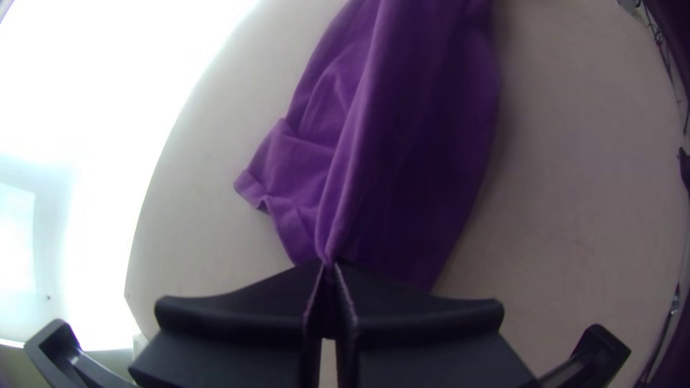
<question>Where in the image do you see the t-shirt, and how far from the camera (in inches)?</question>
<answer>(417, 151), 6.2 in</answer>
<question>What depth would a depth sensor at the camera report for the spot at pixel (215, 218)?</question>
<answer>approximately 10.1 in</answer>
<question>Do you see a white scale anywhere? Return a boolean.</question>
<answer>false</answer>
